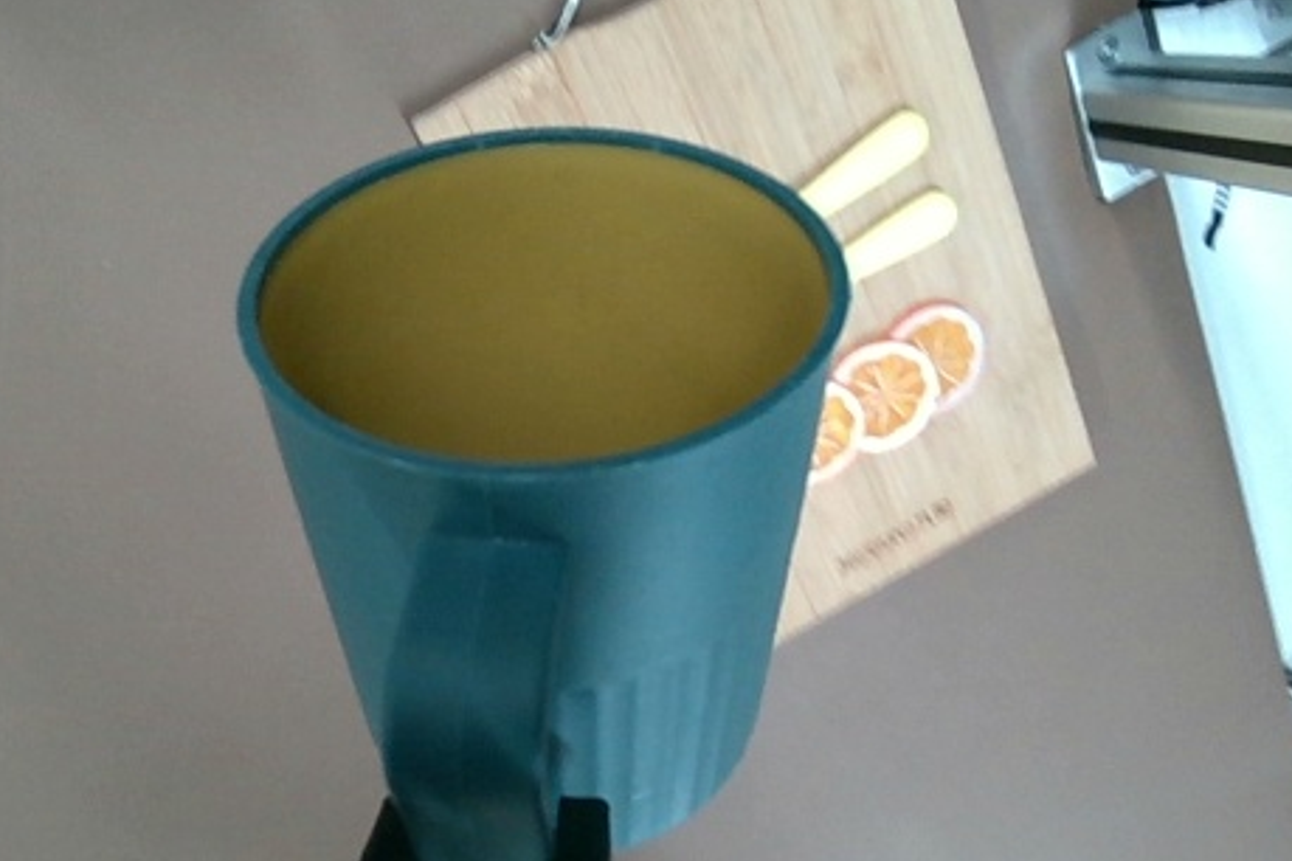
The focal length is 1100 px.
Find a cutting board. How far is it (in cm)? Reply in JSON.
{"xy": [817, 26], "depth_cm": 47.4}
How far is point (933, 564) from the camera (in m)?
0.62
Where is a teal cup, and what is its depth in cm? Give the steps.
Position in the image: (541, 350)
Edges: (491, 137), (700, 803)
Span in pixels = √((700 − 491)² + (803 − 137)²) = 698 px
Physical span ≈ 11.1 cm
Distance = focal length × physical span ÷ span in pixels = 1100 × 11.1 ÷ 698 = 17.5 cm
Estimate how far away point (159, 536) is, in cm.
52.0
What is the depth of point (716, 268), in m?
0.17
